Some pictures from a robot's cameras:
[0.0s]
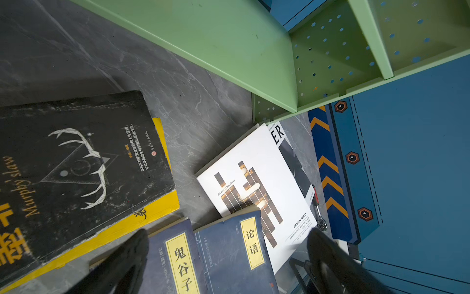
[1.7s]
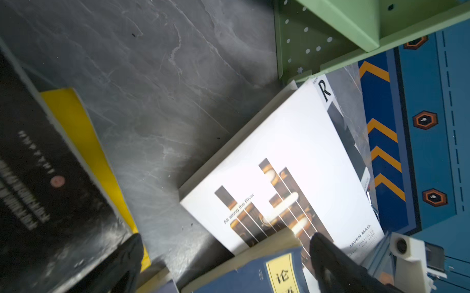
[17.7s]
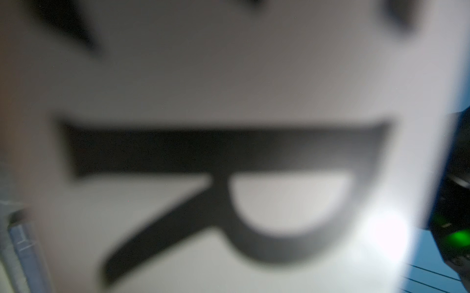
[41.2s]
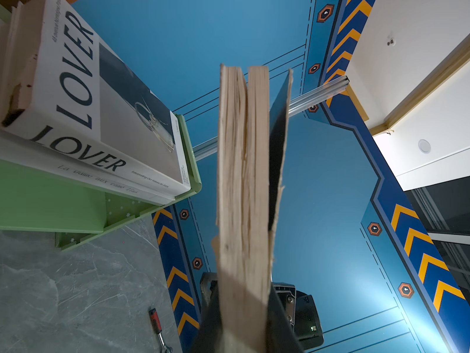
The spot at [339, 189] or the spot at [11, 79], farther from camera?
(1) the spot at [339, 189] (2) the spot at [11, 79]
1
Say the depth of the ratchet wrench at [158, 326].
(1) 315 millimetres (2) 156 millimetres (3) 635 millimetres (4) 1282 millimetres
3
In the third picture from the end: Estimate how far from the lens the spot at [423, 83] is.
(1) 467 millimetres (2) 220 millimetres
1
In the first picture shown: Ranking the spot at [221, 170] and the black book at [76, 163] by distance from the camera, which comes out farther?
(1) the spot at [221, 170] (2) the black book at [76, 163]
1
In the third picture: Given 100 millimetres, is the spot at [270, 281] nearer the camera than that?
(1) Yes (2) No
1
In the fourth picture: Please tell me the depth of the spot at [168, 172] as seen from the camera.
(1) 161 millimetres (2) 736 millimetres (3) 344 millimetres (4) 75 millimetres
3
